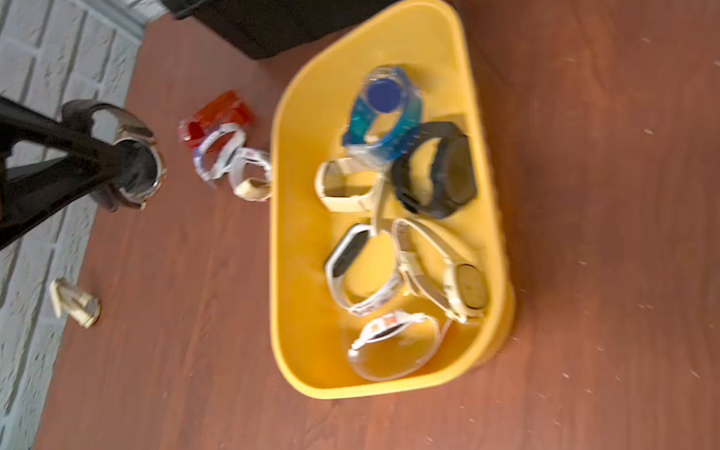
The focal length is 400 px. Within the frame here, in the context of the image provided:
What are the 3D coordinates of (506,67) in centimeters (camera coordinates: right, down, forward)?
(10.8, -10.6, 30.1)

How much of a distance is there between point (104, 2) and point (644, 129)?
2.882 ft

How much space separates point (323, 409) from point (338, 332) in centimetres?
6.0

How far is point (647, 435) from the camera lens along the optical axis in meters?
0.186

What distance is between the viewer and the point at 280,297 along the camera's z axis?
0.286 metres

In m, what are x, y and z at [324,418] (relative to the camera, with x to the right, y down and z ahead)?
(-0.027, 0.142, 0.306)

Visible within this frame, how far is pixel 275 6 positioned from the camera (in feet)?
1.362

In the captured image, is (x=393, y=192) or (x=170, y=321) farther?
(x=170, y=321)

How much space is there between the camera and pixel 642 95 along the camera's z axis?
0.240 metres

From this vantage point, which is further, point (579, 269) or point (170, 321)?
point (170, 321)

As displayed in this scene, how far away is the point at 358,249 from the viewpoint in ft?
1.056

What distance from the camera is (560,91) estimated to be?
27.1cm

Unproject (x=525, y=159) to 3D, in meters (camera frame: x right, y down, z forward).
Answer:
(0.112, -0.040, 0.270)

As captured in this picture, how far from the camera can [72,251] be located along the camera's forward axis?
72.9 centimetres

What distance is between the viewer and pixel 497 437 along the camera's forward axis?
228 mm

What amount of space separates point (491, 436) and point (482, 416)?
12mm

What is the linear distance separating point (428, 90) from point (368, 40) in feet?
0.186

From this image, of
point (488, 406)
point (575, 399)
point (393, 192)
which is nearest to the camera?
point (575, 399)

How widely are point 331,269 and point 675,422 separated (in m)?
0.236

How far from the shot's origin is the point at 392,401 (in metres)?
0.276

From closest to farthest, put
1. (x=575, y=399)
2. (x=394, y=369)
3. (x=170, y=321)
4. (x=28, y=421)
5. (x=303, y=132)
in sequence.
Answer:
(x=575, y=399)
(x=394, y=369)
(x=303, y=132)
(x=170, y=321)
(x=28, y=421)

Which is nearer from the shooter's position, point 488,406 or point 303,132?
point 488,406

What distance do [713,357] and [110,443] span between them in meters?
0.581
